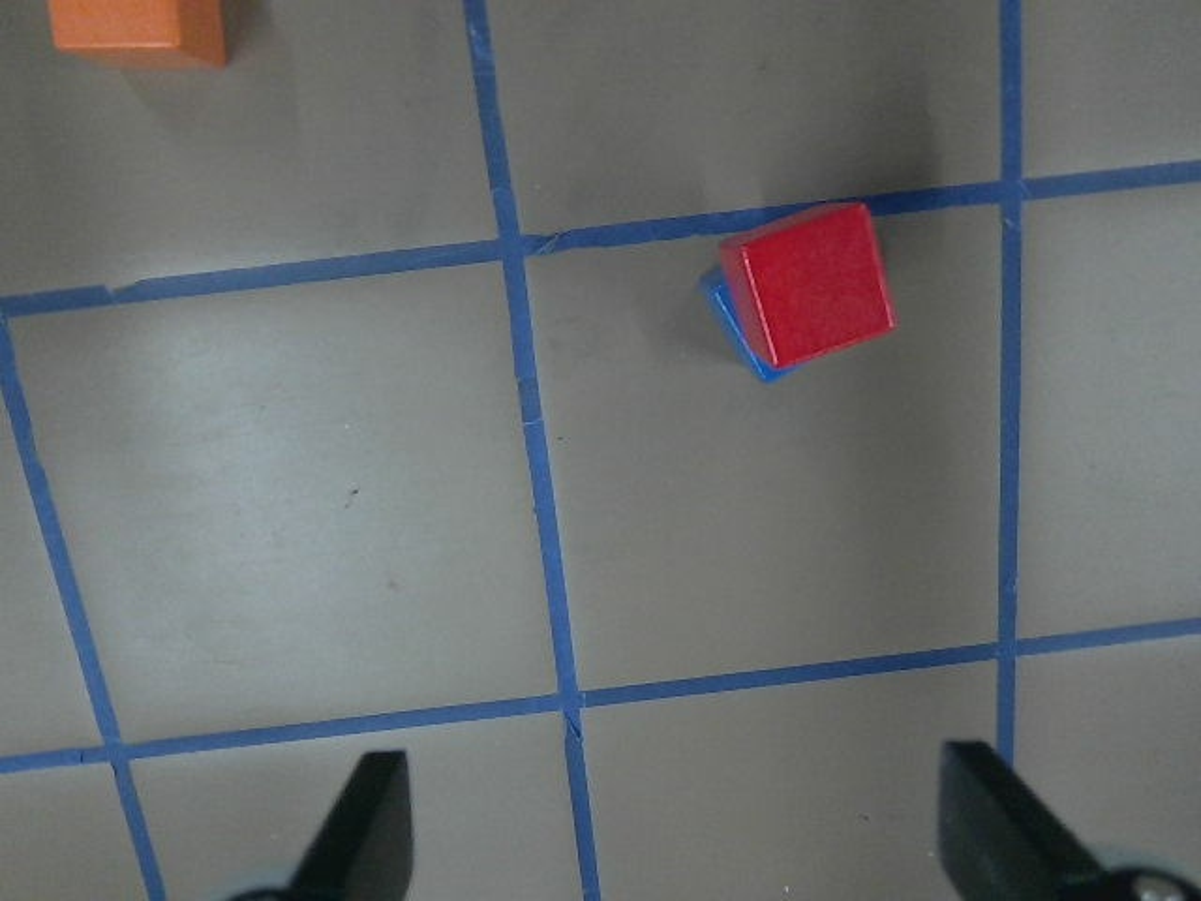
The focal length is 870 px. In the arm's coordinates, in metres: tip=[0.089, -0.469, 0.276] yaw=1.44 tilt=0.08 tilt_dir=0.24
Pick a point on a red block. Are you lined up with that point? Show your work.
Red block: at (802, 273)
Spot straight below the gripper: (612, 461)
Offset right in the picture ≈ 0.069 m
Offset up in the picture ≈ 0.090 m
Picture right, in the arm's axes = (cos(yaw), sin(yaw)) = (cos(1.44), sin(1.44)) = (0.130, 0.991)
Picture up, in the arm's axes = (-sin(yaw), cos(yaw)) = (-0.991, 0.130)
Move = offset right × picture right + offset up × picture up = 0.069 × (0.130, 0.991) + 0.090 × (-0.991, 0.130) = (-0.080, 0.080) m
Target = tip + move = (0.089, -0.469) + (-0.080, 0.080) = (0.009, -0.389) m
Distance to move = √((-0.080)² + 0.080²) = 0.113 m
Lined up (within 0.02 m)? 0.113 ≥ 0.02, so no
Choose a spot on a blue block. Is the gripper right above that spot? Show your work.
Blue block: at (715, 286)
Spot straight below the gripper: (612, 461)
Offset right in the picture ≈ 0.046 m
Offset up in the picture ≈ 0.086 m
Picture right, in the arm's axes = (cos(yaw), sin(yaw)) = (cos(1.44), sin(1.44)) = (0.130, 0.991)
Picture up, in the arm's axes = (-sin(yaw), cos(yaw)) = (-0.991, 0.130)
Move = offset right × picture right + offset up × picture up = 0.046 × (0.130, 0.991) + 0.086 × (-0.991, 0.130) = (-0.079, 0.057) m
Target = tip + move = (0.089, -0.469) + (-0.079, 0.057) = (0.010, -0.412) m
Distance to move = √((-0.079)² + 0.057²) = 0.097 m
Lined up (within 0.02 m)? 0.097 ≥ 0.02, so no
